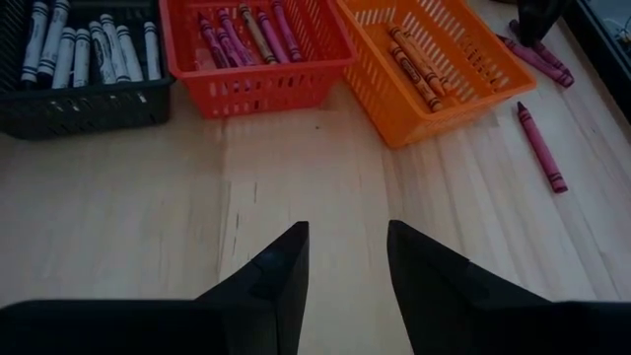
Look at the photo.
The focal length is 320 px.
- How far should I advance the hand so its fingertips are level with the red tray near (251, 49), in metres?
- 0.189m
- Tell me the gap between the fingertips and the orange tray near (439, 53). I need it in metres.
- 0.246m
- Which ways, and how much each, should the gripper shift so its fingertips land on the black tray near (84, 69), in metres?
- left: 0.175m, up: 0.050m, forward: 0.135m
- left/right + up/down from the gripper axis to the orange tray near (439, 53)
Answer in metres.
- right: 0.099m, up: 0.061m
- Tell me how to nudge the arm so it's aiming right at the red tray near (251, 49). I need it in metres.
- left: 0.068m, up: 0.064m
